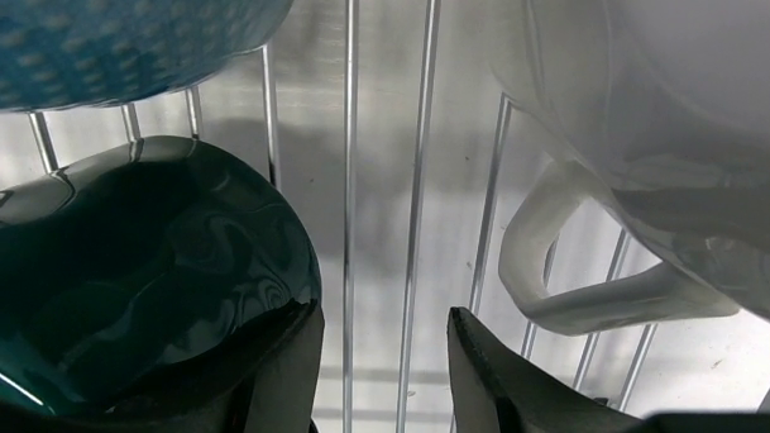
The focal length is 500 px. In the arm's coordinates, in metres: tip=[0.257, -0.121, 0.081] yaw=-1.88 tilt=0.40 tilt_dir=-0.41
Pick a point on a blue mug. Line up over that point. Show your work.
Blue mug: pixel (105, 25)
Where the gripper would land: (383, 217)
Error right in the image ~ -0.038 m
Error up in the image ~ 0.081 m
Image right, in the arm's axes = (cos(yaw), sin(yaw)) = (cos(-1.88), sin(-1.88)) = (-0.304, -0.953)
Image up, in the arm's axes = (-sin(yaw), cos(yaw)) = (0.953, -0.304)
Move = error right * image right + error up * image up = -0.038 * (-0.304, -0.953) + 0.081 * (0.953, -0.304) = (0.089, 0.012) m
Goal = tip + move = (0.257, -0.121) + (0.089, 0.012) = (0.346, -0.109) m
Distance to move = sqrt(0.089**2 + 0.012**2) = 0.090 m
Lined up to begin with (within 0.02 m)? 0.090 >= 0.02, so no
